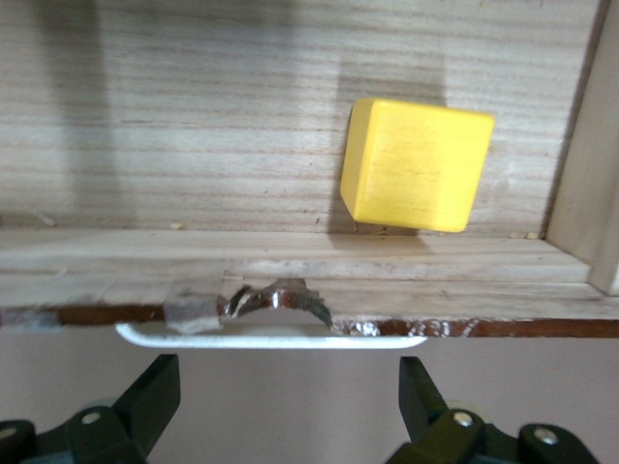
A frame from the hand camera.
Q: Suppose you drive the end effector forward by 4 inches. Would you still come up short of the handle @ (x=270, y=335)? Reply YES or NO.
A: NO.
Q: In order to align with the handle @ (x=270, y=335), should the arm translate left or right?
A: left
